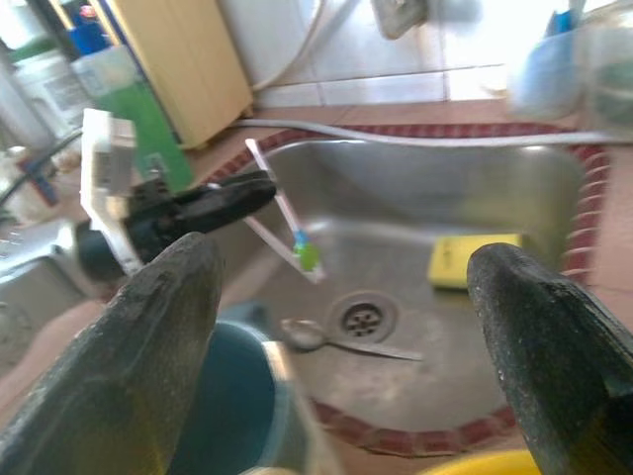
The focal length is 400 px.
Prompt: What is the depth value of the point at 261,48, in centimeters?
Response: roughly 60.3 centimeters

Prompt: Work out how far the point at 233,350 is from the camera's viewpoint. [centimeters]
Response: roughly 16.0 centimeters

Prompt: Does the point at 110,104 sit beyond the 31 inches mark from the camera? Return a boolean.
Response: false

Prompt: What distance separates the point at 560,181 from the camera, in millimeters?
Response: roughly 360 millimeters

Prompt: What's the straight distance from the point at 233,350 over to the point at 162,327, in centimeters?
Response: roughly 10.0 centimeters

